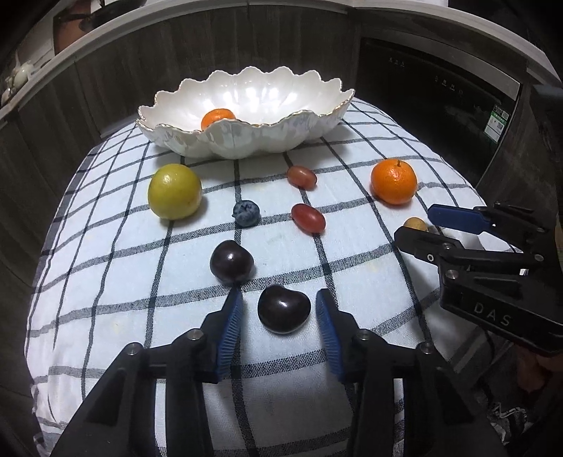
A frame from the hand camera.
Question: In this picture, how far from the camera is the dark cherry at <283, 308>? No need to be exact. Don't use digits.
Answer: Four inches.

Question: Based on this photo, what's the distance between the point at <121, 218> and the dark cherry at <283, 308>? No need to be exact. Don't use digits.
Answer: Seven inches.

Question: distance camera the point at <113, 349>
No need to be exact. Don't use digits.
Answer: Four inches.

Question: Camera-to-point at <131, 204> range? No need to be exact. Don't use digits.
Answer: Seven inches.

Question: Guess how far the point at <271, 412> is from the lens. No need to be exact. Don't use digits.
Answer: Four inches.

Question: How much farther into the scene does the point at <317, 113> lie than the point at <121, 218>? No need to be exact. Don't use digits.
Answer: Four inches.

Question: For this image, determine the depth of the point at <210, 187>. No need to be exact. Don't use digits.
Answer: Eight inches.

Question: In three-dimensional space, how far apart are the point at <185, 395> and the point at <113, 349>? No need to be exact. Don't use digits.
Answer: Five inches.

